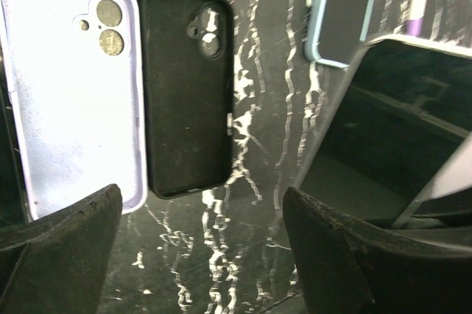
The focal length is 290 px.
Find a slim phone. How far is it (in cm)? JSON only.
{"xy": [411, 98], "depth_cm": 12.7}
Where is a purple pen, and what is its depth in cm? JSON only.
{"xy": [413, 27], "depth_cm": 35.9}
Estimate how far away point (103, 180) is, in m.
0.202
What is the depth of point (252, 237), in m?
0.307
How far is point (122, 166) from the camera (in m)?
0.207
